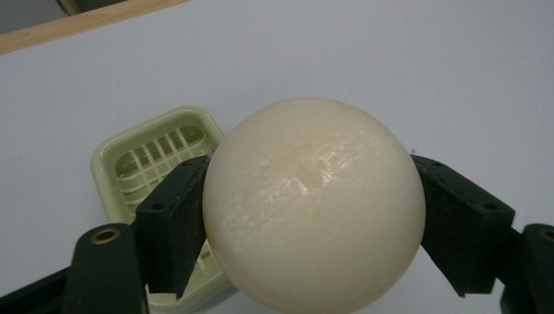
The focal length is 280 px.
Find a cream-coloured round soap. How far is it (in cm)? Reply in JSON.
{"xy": [314, 200], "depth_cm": 7.1}
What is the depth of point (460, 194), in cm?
7.3
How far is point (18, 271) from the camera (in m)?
0.179
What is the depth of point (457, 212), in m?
0.073
